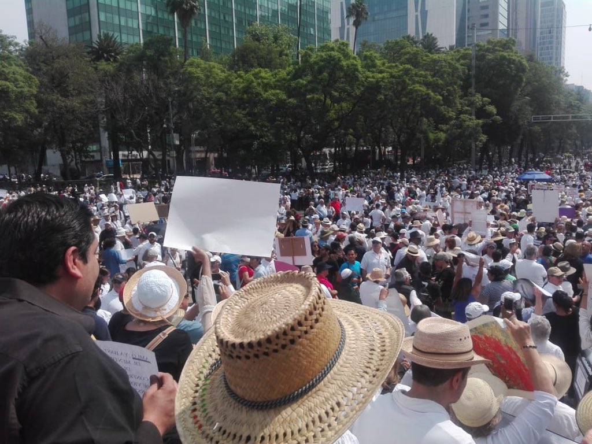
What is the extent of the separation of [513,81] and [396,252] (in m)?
42.2

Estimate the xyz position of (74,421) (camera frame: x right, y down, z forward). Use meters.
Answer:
(-0.53, 0.48, 1.21)

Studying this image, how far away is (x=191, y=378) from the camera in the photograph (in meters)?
1.99

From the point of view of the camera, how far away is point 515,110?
45375 millimetres

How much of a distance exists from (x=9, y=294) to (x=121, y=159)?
62011mm

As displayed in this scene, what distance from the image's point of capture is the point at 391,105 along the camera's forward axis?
110ft

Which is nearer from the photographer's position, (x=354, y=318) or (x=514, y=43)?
(x=354, y=318)

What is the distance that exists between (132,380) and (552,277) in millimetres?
5115

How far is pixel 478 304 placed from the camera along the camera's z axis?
4594 mm

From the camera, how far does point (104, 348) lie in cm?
247

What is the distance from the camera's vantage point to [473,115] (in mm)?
38531

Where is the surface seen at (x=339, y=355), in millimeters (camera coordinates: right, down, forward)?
(154, 470, 1771)

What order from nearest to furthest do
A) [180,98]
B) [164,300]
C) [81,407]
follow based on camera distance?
1. [81,407]
2. [164,300]
3. [180,98]

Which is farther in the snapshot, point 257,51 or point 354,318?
point 257,51

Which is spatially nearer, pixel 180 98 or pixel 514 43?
pixel 180 98

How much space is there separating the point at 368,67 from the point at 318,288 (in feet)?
110

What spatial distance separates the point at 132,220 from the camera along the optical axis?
34.6 ft

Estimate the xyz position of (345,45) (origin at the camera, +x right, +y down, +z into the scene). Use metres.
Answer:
(3.11, -11.08, 31.61)

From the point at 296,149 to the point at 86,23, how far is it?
1556 inches

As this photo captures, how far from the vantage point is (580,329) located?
14.5ft

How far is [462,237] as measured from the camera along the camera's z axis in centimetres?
1022

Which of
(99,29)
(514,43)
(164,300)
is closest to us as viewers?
(164,300)

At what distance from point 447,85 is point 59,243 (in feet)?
132
